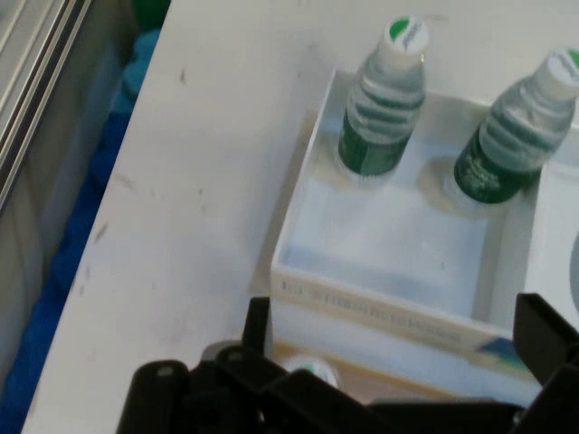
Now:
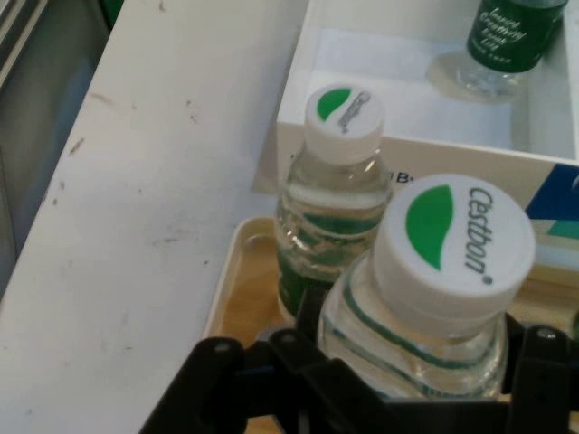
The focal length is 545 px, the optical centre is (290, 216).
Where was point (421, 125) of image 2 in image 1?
[404, 236]
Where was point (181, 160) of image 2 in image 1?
[190, 255]
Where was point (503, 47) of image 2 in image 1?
[482, 188]
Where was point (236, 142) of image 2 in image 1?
[239, 240]
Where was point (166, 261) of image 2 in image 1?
[173, 357]
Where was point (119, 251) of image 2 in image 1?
[134, 344]
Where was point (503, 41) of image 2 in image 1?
[482, 184]
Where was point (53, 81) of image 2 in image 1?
[78, 84]
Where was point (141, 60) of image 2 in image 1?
[160, 141]
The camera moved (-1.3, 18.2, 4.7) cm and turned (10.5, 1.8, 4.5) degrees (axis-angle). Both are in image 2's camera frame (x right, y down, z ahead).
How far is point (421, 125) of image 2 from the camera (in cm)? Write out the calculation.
Same point in image 1: (404, 236)
Lens distortion: small
With the camera's turn undone = (404, 236) rotated by (-10.5, -1.8, -4.5) degrees = (394, 329)
Parallax in y = 329 − 125 = 204 px
Pixels from centre = 329 − 216 = 113 px
Depth = (focal length × move down − pixels from centre × move ahead) / parallax = (545 × 18.2 − 113 × 4.7) / 204 = (9919 − 531.1) / 204 = 9387.9 / 204 = 46.0 cm
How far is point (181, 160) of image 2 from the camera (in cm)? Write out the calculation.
Same point in image 1: (190, 255)
Lens distortion: small
With the camera's turn undone = (190, 255) rotated by (-10.5, -1.8, -4.5) degrees = (176, 367)
Parallax in y = 367 − 160 = 207 px
Pixels from centre = 367 − 216 = 151 px
Depth = (focal length × move down − pixels from centre × move ahead) / parallax = (545 × 18.2 − 151 × 4.7) / 207 = (9919 − 709.7) / 207 = 9209.3 / 207 = 44.5 cm
